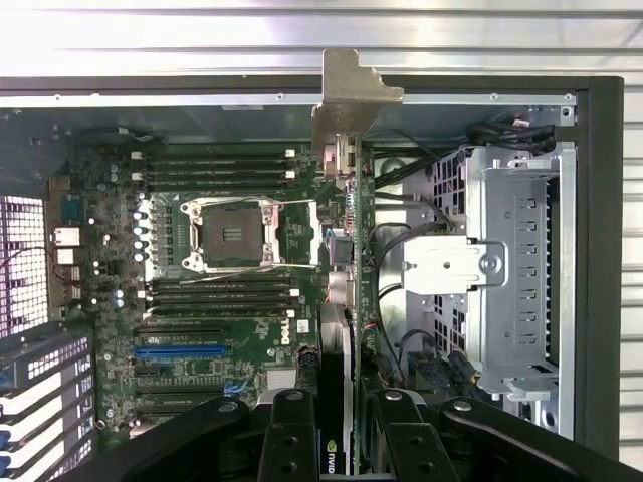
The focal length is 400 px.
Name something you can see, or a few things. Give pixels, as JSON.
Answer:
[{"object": "gpu", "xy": [348, 201]}]

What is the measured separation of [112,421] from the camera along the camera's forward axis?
1.308 feet

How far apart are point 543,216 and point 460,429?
0.930ft

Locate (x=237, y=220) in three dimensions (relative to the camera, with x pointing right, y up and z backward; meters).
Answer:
(-0.082, 0.025, -0.393)

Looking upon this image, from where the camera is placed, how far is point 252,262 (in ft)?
1.297

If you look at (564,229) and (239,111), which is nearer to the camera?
(564,229)

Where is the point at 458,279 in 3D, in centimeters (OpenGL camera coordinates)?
(11.3, -2.8, -32.4)

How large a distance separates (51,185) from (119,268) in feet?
0.318

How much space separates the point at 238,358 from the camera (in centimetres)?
40.0

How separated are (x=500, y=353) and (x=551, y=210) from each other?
12.7 centimetres

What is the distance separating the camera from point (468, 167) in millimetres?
323

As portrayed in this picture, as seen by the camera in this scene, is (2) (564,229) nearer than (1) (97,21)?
Yes

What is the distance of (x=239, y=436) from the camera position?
0.093 metres

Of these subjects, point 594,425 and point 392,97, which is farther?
point 594,425

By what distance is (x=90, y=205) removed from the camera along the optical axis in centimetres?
39.0

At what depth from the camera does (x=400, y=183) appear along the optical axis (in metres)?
0.419

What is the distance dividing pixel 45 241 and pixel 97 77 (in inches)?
7.38

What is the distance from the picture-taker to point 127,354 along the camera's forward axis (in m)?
0.397
